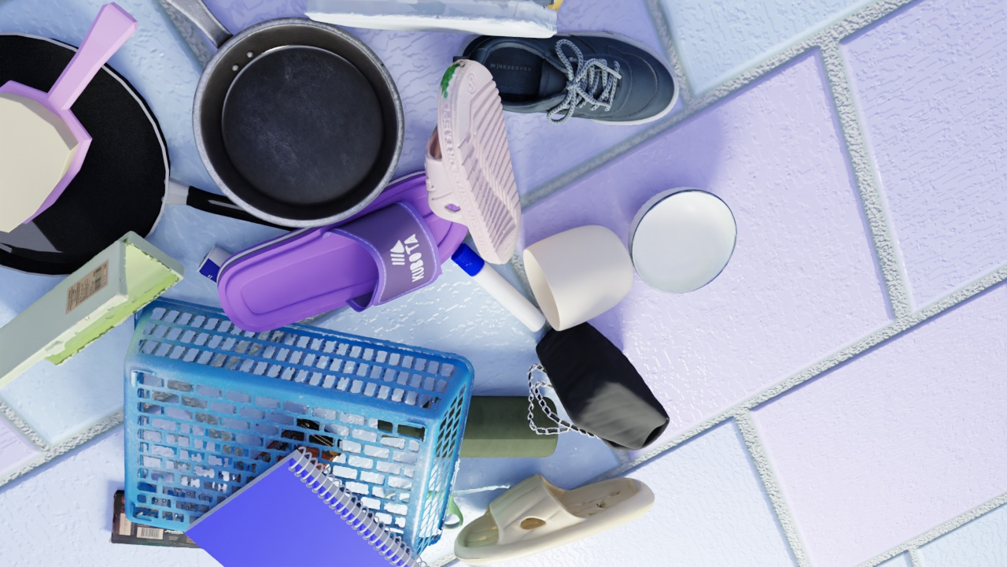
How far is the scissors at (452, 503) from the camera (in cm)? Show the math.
Edges: (442, 528), (510, 485)
Physical size parallel to the image plane ~ 9.7 cm
Size in the image = sqrt((510 - 442)**2 + (528 - 485)**2) = 80 px
Focal length ~ 720 px
Distance from the camera = focal length * physical size / size in the image = 720 * 9.7 / 80 = 87.3 cm
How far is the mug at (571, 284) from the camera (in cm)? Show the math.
Edges: (532, 293), (628, 253)
Physical size parallel to the image plane ~ 11.2 cm
Size in the image = sqrt((628 - 532)**2 + (293 - 253)**2) = 104 px
Distance from the camera = focal length * physical size / size in the image = 720 * 11.2 / 104 = 77.5 cm
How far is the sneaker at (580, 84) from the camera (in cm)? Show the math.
Edges: (453, 58), (660, 58)
Physical size parallel to the image plane ~ 19.8 cm
Size in the image = 660 - 453 = 207 px
Distance from the camera = focal length * physical size / size in the image = 720 * 19.8 / 207 = 68.9 cm
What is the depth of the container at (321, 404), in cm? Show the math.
Edges: (125, 406), (456, 470)
Physical size parallel to the image plane ~ 35.7 cm
Size in the image = sqrt((456 - 125)**2 + (470 - 406)**2) = 337 px
Distance from the camera = focal length * physical size / size in the image = 720 * 35.7 / 337 = 76.3 cm
